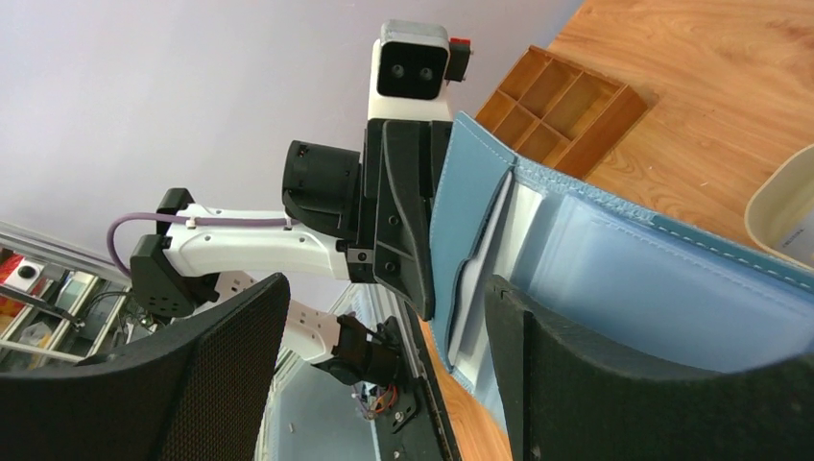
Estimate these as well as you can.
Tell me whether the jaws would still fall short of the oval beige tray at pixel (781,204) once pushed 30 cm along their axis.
No
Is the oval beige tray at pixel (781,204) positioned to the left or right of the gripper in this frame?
The answer is right.
